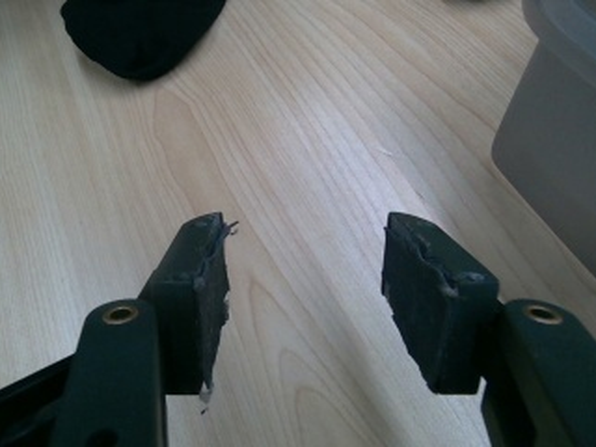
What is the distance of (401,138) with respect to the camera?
7.50 inches

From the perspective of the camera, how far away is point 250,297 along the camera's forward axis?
0.168 metres

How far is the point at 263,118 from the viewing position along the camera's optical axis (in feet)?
0.673

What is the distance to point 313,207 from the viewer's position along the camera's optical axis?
18.2 cm

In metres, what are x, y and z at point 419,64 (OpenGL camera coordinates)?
(0.061, 0.080, -0.207)

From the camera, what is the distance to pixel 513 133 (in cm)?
15.8

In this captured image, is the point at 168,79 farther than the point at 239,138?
Yes

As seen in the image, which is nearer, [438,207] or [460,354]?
[460,354]

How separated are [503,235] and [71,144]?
0.712ft

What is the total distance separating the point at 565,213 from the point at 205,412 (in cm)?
15.2

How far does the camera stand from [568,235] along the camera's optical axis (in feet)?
0.513

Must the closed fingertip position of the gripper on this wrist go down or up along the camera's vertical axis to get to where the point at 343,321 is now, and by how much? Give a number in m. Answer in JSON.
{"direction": "down", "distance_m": 0.032}

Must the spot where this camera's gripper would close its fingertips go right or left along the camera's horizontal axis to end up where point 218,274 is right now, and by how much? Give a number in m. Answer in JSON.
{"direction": "left", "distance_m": 0.019}

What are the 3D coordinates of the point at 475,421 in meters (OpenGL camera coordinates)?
(0.061, -0.068, -0.142)

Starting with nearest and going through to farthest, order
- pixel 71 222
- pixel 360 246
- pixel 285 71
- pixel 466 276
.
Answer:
pixel 466 276, pixel 360 246, pixel 71 222, pixel 285 71

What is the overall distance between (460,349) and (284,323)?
9.5 cm

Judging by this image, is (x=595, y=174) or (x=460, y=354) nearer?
(x=460, y=354)

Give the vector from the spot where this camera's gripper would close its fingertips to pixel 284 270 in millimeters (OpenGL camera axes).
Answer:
(-8, -14, -59)

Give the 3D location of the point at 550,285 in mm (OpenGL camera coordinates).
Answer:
(94, -23, -157)

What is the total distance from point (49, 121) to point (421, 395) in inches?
9.24

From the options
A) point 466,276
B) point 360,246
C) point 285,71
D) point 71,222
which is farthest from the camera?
point 285,71

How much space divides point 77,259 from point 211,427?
100mm

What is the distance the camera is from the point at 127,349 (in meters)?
0.060

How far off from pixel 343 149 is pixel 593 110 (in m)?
0.095

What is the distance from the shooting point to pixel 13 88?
0.781ft

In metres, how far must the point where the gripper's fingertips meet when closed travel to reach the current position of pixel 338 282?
0.059

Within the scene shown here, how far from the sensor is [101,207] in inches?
7.68
